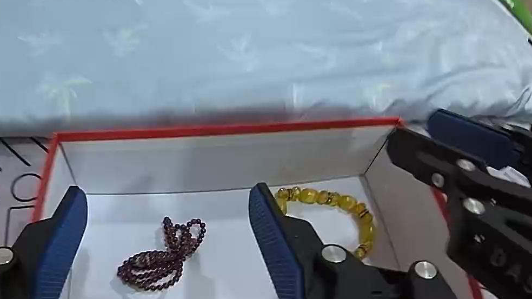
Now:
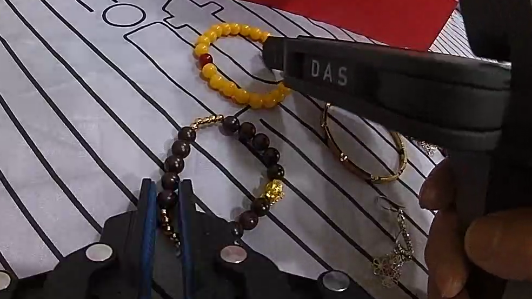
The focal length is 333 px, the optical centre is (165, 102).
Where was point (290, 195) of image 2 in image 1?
out of view
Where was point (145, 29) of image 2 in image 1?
out of view
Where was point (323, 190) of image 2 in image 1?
out of view
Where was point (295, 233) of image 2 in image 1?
out of view
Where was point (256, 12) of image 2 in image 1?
out of view
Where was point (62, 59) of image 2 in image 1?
out of view
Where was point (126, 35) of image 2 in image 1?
out of view
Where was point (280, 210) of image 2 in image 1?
out of view
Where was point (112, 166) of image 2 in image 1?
out of view
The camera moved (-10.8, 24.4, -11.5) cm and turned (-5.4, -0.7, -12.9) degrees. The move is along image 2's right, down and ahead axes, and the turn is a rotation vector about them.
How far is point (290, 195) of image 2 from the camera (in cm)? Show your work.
Match in image 1: out of view, so can't triangulate
Depth: about 13.6 cm
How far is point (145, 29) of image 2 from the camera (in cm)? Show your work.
Match in image 1: out of view, so can't triangulate
Depth: about 19.0 cm
